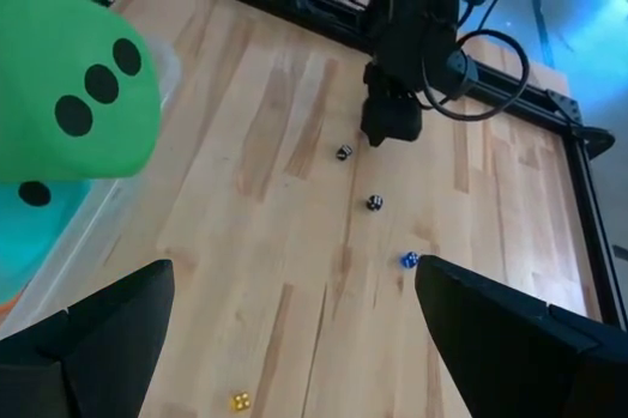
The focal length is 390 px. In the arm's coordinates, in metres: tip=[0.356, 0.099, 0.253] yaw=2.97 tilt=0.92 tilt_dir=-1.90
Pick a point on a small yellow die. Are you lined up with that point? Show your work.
Small yellow die: at (241, 403)
Going straight down, the gripper lands at: (215, 392)
Error right in the picture ≈ 0.023 m
Error up in the picture ≈ -0.007 m
Picture right, in the arm's axes = (cos(yaw), sin(yaw)) = (cos(2.97), sin(2.97)) = (-0.985, 0.171)
Picture up, in the arm's axes = (-sin(yaw), cos(yaw)) = (-0.171, -0.985)
Move = error right · picture right + error up · picture up = 0.023 · (-0.985, 0.171) + (-0.007) · (-0.171, -0.985) = (-0.021, 0.011) m
New position = tip + move = (0.356, 0.099) + (-0.021, 0.011) = (0.335, 0.110) m
Distance to move = √((-0.021)² + 0.011²) = 0.024 m
Lined up (within 0.02 m)? 0.024 ≥ 0.02, so no
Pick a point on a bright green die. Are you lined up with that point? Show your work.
Bright green die: at (38, 79)
Going straight down, the gripper lands at: (215, 392)
Error right in the picture ≈ -0.095 m
Error up in the picture ≈ 0.076 m
Picture right, in the arm's axes = (cos(yaw), sin(yaw)) = (cos(2.97), sin(2.97)) = (-0.985, 0.171)
Picture up, in the arm's axes = (-sin(yaw), cos(yaw)) = (-0.171, -0.985)
Move = error right · picture right + error up · picture up = -0.095 · (-0.985, 0.171) + 0.076 · (-0.171, -0.985) = (0.081, -0.091) m
New position = tip + move = (0.356, 0.099) + (0.081, -0.091) = (0.437, 0.008) m
Distance to move = √(0.081² + (-0.091)²) = 0.122 m
Lined up (within 0.02 m)? 0.122 ≥ 0.02, so no
